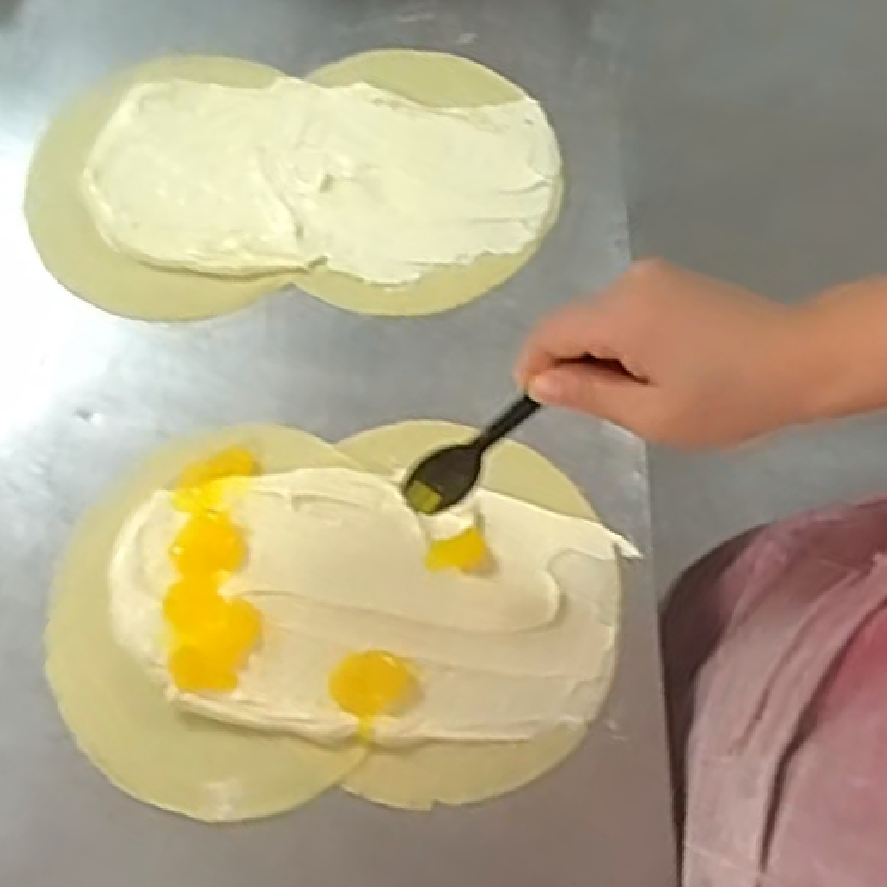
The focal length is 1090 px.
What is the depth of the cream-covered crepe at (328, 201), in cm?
62.0
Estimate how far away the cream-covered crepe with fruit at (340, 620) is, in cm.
52.0
